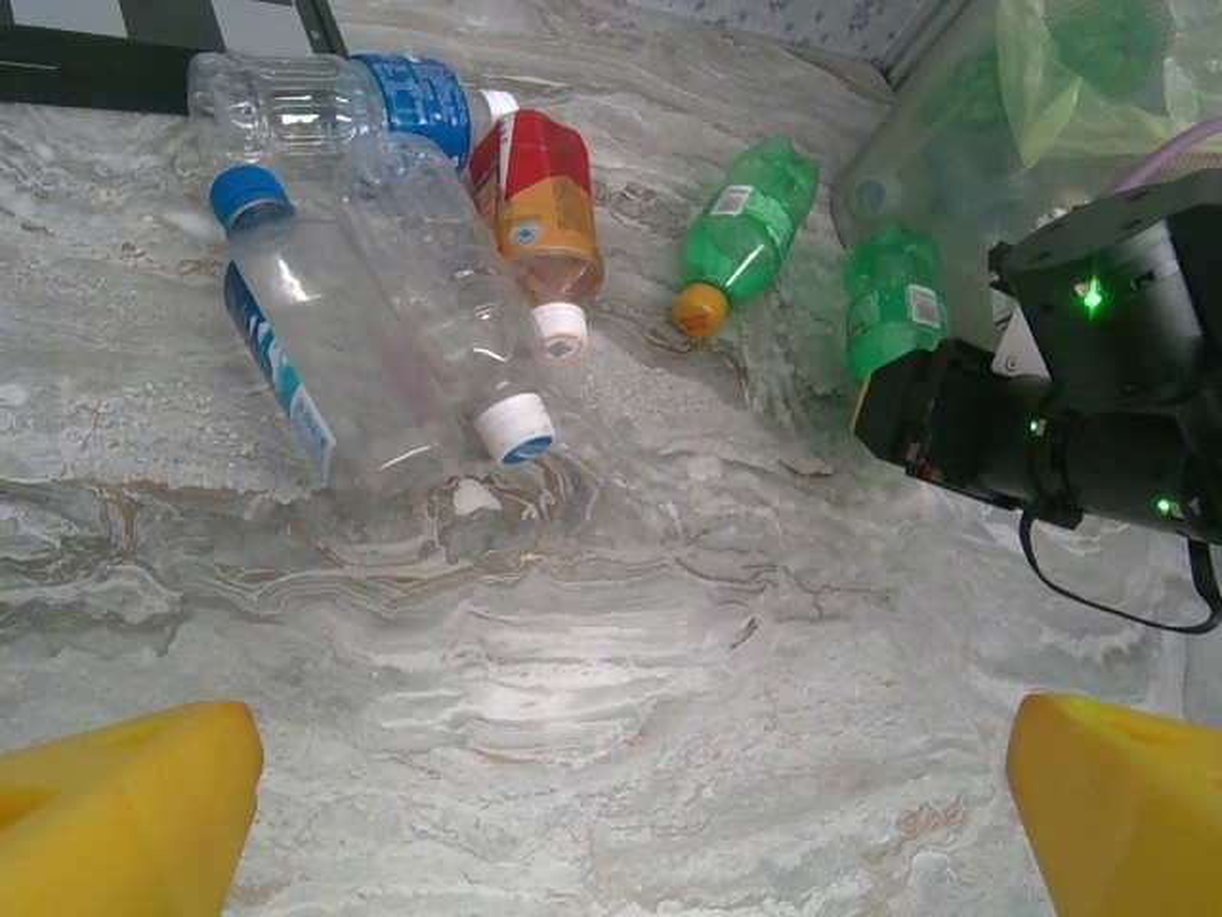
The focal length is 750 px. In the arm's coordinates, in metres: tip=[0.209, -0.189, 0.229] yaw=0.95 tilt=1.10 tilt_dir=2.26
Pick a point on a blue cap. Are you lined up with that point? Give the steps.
Blue cap: at (245, 191)
Spot straight below the gripper: (353, 874)
Error right in the picture ≈ -0.101 m
Error up in the picture ≈ 0.248 m
Picture right, in the arm's axes = (cos(yaw), sin(yaw)) = (cos(0.95), sin(0.95)) = (0.582, 0.813)
Picture up, in the arm's axes = (-sin(yaw), cos(yaw)) = (-0.813, 0.582)
Move = error right × picture right + error up × picture up = -0.101 × (0.582, 0.813) + 0.248 × (-0.813, 0.582) = (-0.260, 0.062) m
New position = tip + move = (0.209, -0.189) + (-0.260, 0.062) = (-0.051, -0.127) m
Distance to move = √((-0.260)² + 0.062²) = 0.267 m
Lined up (within 0.02 m)? 0.267 ≥ 0.02, so no
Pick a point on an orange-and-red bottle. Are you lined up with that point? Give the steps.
Orange-and-red bottle: at (539, 211)
Spot straight below the gripper: (353, 874)
Error right in the picture ≈ 0.023 m
Error up in the picture ≈ 0.284 m
Picture right, in the arm's axes = (cos(yaw), sin(yaw)) = (cos(0.95), sin(0.95)) = (0.582, 0.813)
Picture up, in the arm's axes = (-sin(yaw), cos(yaw)) = (-0.813, 0.582)
Move = error right × picture right + error up × picture up = 0.023 × (0.582, 0.813) + 0.284 × (-0.813, 0.582) = (-0.218, 0.184) m
New position = tip + move = (0.209, -0.189) + (-0.218, 0.184) = (-0.009, -0.005) m
Distance to move = √((-0.218)² + 0.184²) = 0.285 m
Lined up (within 0.02 m)? 0.285 ≥ 0.02, so no
